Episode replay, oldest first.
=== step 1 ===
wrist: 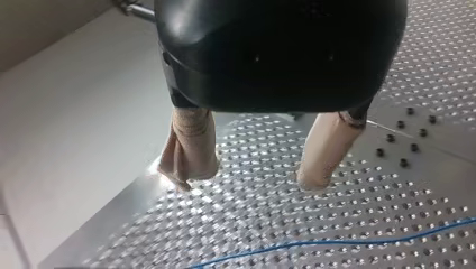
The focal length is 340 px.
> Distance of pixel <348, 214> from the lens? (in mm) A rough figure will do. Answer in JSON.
{"value_mm": 397}
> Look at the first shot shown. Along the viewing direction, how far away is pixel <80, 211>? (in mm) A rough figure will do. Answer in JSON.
{"value_mm": 470}
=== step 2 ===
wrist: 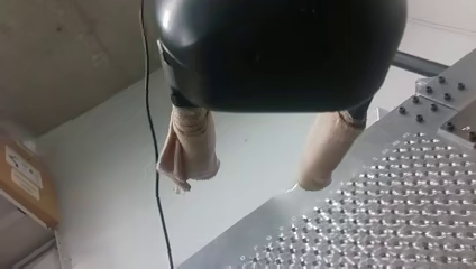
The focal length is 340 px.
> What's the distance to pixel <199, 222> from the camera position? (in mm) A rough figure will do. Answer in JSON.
{"value_mm": 1351}
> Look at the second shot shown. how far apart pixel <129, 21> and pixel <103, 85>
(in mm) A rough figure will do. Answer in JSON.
{"value_mm": 462}
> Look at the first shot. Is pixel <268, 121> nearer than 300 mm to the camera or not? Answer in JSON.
{"value": false}
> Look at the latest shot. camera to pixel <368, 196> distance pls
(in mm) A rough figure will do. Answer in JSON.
{"value_mm": 422}
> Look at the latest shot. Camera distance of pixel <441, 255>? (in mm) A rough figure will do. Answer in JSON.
{"value_mm": 348}
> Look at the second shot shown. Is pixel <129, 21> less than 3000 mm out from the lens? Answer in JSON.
{"value": true}
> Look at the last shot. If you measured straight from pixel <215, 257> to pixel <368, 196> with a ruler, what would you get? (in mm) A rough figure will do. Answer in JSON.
{"value_mm": 204}
